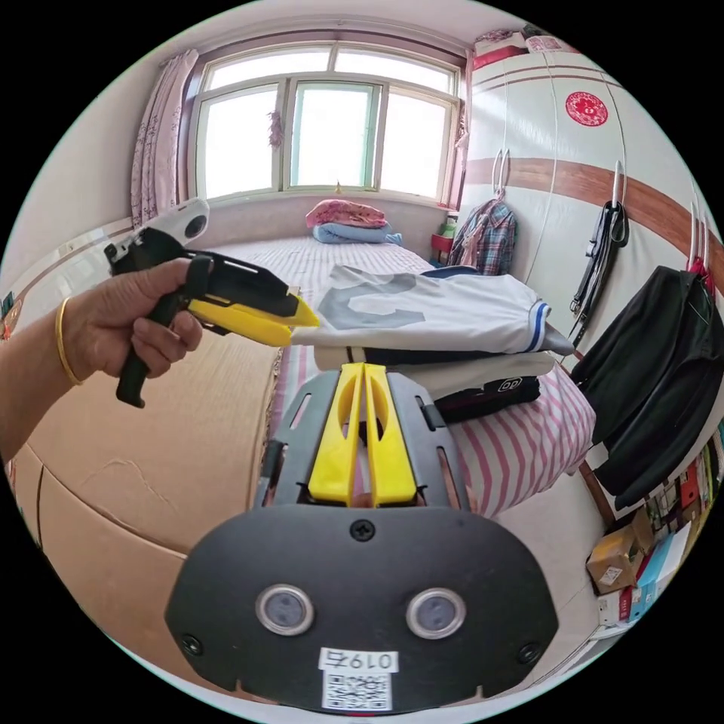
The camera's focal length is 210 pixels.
When the spot at [397, 280] and the spot at [458, 377] are compared by camera distance, the farther is the spot at [397, 280].
Looking through the camera, the spot at [431, 231] is about 6.5 feet away.
The depth of the spot at [343, 235] is 4.6 feet.
As for the spot at [473, 234] and the spot at [299, 225], the farther away is the spot at [299, 225].
Along the camera's viewing axis, the spot at [490, 242] is 3.8 feet out.
